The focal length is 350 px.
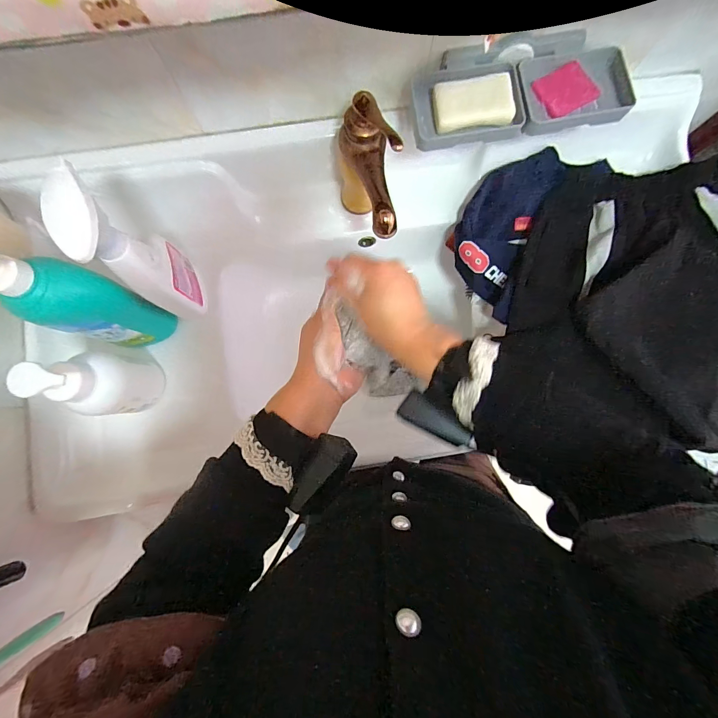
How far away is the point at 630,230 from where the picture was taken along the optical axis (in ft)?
1.71

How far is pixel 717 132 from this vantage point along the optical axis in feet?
2.09

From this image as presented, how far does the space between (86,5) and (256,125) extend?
305 millimetres

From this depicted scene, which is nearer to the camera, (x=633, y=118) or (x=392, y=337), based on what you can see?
(x=392, y=337)

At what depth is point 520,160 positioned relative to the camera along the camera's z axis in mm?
567

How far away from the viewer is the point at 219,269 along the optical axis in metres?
0.57

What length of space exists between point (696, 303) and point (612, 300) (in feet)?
0.35

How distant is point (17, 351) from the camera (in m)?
0.50

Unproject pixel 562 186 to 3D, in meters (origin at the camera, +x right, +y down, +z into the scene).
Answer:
(0.322, -0.273, 0.558)

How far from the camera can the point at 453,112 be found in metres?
0.43

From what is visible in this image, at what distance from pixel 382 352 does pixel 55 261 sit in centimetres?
34.9

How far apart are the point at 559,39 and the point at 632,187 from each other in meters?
0.24

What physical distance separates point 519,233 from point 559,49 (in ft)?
0.74

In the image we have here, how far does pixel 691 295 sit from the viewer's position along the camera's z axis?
19.07 inches

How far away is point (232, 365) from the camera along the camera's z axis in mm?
594

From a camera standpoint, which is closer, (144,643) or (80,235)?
(144,643)

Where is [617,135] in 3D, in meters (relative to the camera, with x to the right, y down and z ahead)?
(0.435, -0.377, 0.594)

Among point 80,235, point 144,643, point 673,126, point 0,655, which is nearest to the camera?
point 144,643

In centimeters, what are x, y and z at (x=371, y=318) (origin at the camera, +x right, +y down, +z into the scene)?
(1.3, -4.0, 34.5)

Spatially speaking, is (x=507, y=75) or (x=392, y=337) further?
(x=507, y=75)

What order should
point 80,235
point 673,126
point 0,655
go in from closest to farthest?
point 80,235 < point 0,655 < point 673,126

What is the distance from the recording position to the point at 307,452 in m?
0.30

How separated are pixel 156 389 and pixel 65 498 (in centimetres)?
19.7
